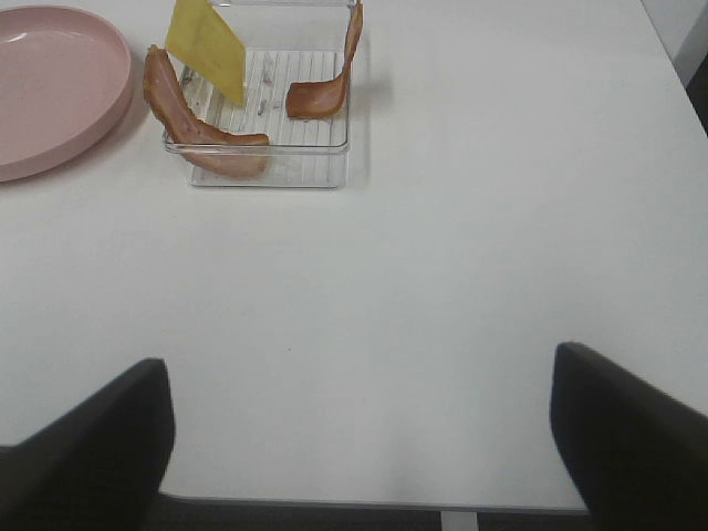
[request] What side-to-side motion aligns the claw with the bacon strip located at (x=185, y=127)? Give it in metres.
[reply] Left: 0.115 metres
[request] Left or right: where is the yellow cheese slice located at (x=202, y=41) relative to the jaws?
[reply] Left
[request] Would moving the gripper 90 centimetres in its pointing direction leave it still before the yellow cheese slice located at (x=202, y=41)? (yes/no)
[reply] No
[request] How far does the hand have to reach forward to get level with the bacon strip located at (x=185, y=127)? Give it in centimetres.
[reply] Approx. 30.4 centimetres
